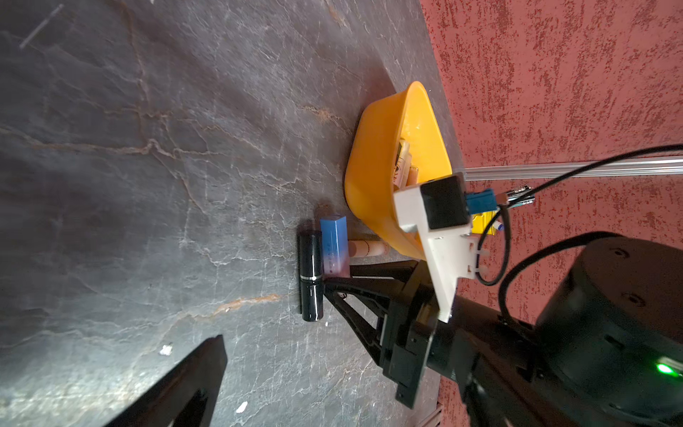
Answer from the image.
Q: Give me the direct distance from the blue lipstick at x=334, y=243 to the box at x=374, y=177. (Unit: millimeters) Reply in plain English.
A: Best guess: 72 mm.
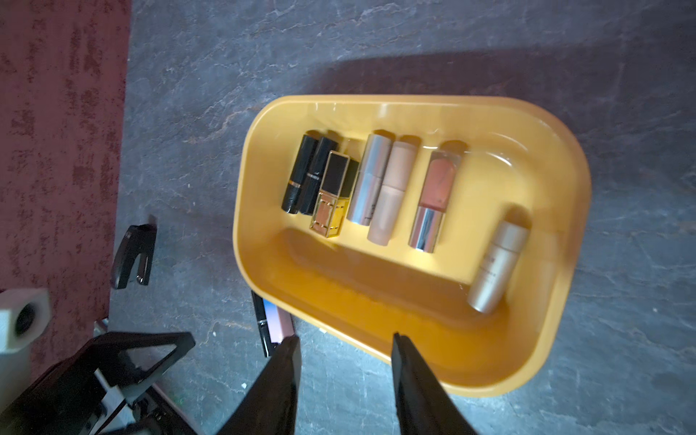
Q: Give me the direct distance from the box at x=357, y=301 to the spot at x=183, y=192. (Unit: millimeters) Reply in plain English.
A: Best guess: 329 mm.
